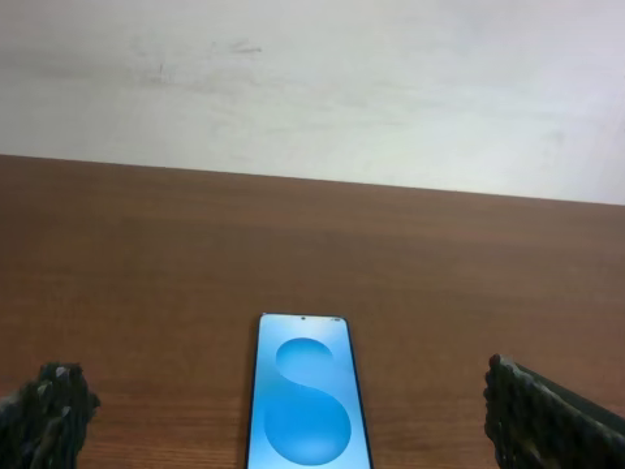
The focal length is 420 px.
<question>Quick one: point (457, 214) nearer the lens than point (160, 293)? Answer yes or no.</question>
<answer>No.</answer>
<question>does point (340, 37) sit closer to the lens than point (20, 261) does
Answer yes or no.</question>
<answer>No.</answer>
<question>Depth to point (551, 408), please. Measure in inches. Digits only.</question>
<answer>3.0</answer>
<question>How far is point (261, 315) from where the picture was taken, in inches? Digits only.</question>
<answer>14.0</answer>
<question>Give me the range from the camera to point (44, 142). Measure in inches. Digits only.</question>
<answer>22.9</answer>
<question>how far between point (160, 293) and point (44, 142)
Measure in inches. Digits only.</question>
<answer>14.9</answer>
